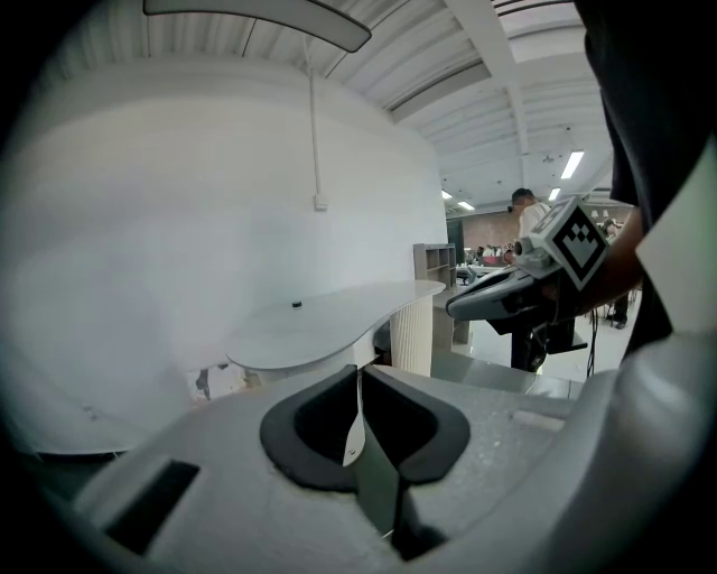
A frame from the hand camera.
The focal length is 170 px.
(1) what depth is the spot at pixel (307, 275) at
1: 3.9 m
2: 2.0 m
3: 1.0 m
Solution: 3
(2) Please report the distance between the lens and the spot at pixel (446, 176).
1: 35.0 m
2: 15.9 m
3: 7.2 m
4: 3.3 m
Solution: 4
(3) Report the depth value at the spot at pixel (455, 333).
1: 4.5 m
2: 2.0 m
3: 0.4 m
4: 0.9 m
Solution: 2
(4) what depth is the spot at pixel (279, 165) at
1: 0.3 m
2: 0.8 m
3: 0.4 m
4: 0.6 m
Solution: 2
(5) camera to the spot at pixel (435, 193) distance pls
1: 1.4 m
2: 2.0 m
3: 0.9 m
Solution: 2
(6) Who is nearer to the camera, the spot at pixel (471, 324) or the spot at pixel (289, 286)?
1: the spot at pixel (471, 324)
2: the spot at pixel (289, 286)
Solution: 2
(7) What's the distance between the spot at pixel (435, 193) and the spot at pixel (471, 324)?
1: 1.2 m
2: 1.8 m
3: 0.5 m
4: 0.8 m
Solution: 2
